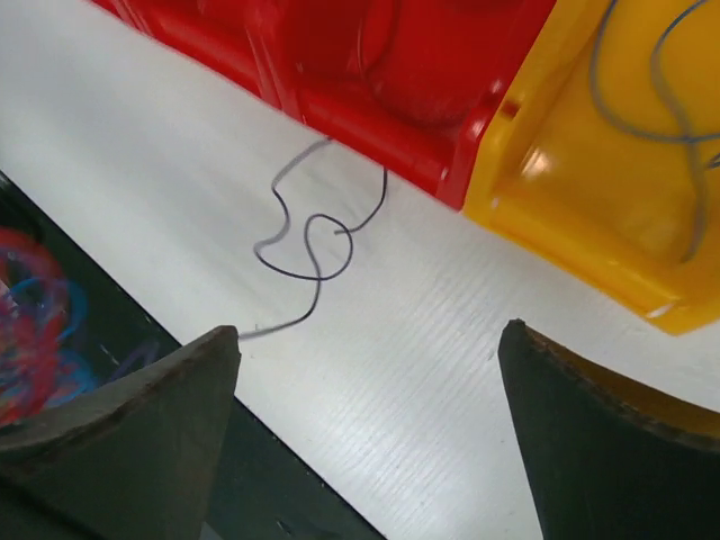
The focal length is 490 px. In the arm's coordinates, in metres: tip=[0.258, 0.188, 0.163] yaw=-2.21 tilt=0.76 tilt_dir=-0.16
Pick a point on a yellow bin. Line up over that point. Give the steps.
Yellow bin: at (682, 230)
Spot straight below the gripper: (477, 249)
Gap right in the picture ≈ 0.103 m
Gap up in the picture ≈ 0.018 m
Picture right, in the arm's axes = (cos(yaw), sin(yaw)) = (cos(-2.21), sin(-2.21)) = (-0.597, -0.803)
Picture up, in the arm's axes = (-sin(yaw), cos(yaw)) = (0.803, -0.597)
Move = gap right × picture right + gap up × picture up = 0.103 × (-0.597, -0.803) + 0.018 × (0.803, -0.597) = (-0.047, -0.093) m
New position = tip + move = (0.258, 0.188) + (-0.047, -0.093) = (0.211, 0.095) m
Distance to move = √((-0.047)² + (-0.093)²) = 0.104 m
Lined up before the move (within 0.02 m)? 0.104 ≥ 0.02, so no
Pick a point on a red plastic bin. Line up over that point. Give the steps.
Red plastic bin: at (387, 72)
Spot straight below the gripper: (477, 249)
Gap right in the picture ≈ -0.056 m
Gap up in the picture ≈ 0.103 m
Picture right, in the arm's axes = (cos(yaw), sin(yaw)) = (cos(-2.21), sin(-2.21)) = (-0.597, -0.803)
Picture up, in the arm's axes = (-sin(yaw), cos(yaw)) = (0.803, -0.597)
Move = gap right × picture right + gap up × picture up = -0.056 × (-0.597, -0.803) + 0.103 × (0.803, -0.597) = (0.116, -0.017) m
New position = tip + move = (0.258, 0.188) + (0.116, -0.017) = (0.374, 0.171) m
Distance to move = √(0.116² + (-0.017)²) = 0.117 m
Lined up before the move (within 0.02 m)? 0.117 ≥ 0.02, so no
